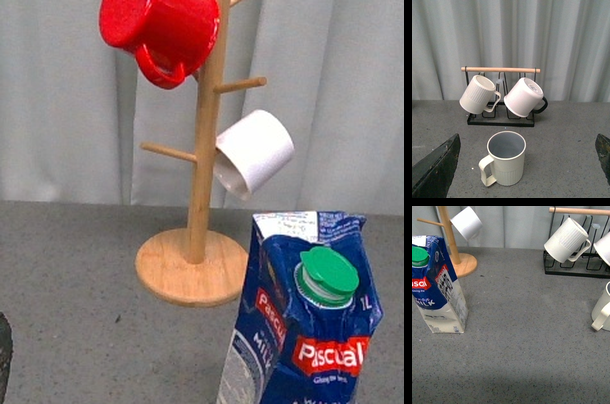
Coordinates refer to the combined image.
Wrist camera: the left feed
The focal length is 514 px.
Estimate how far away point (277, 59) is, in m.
0.58
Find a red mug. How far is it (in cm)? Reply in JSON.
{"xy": [157, 18], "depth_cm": 37.0}
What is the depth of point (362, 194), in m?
0.70
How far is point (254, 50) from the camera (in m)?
0.57
